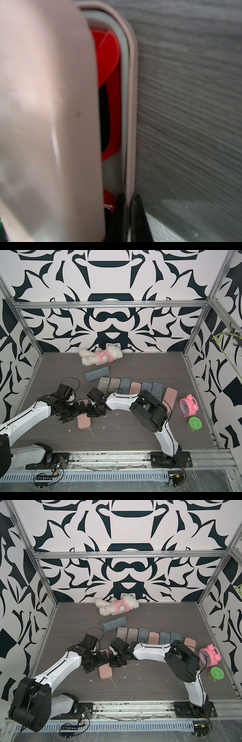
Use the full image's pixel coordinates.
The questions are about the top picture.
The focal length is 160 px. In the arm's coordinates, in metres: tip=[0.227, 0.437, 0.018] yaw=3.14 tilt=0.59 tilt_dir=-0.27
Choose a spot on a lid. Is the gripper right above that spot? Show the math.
Lid: pixel (22, 102)
Where the gripper would land: (136, 199)
Error right in the image ≈ -0.015 m
Error up in the image ≈ 0.064 m
Image right, in the arm's axes = (cos(yaw), sin(yaw)) = (cos(3.14), sin(3.14)) = (-1.000, 0.002)
Image up, in the arm's axes = (-sin(yaw), cos(yaw)) = (-0.002, -1.000)
Move = error right × image right + error up × image up = -0.015 × (-1.000, 0.002) + 0.064 × (-0.002, -1.000) = (0.015, -0.064) m
New position = tip + move = (0.227, 0.437) + (0.015, -0.064) = (0.242, 0.373) m
Distance to move = √(0.015² + (-0.064)²) = 0.066 m
Lined up (within 0.02 m)? 0.066 ≥ 0.02, so no
